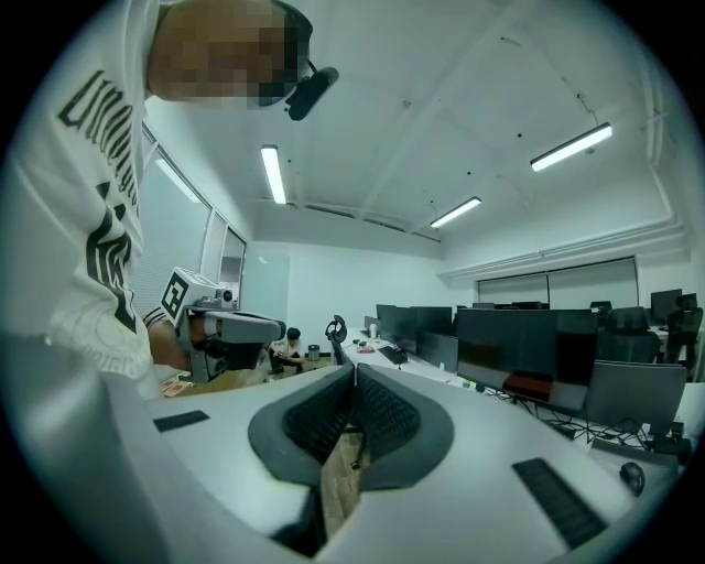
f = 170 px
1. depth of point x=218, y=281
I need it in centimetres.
202.9cm
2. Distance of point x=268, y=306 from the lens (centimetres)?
313.6cm
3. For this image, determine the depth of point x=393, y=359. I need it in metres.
1.333m
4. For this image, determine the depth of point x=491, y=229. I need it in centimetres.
315.4cm
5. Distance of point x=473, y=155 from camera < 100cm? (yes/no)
no
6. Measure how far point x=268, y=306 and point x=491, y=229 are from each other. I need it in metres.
5.263m
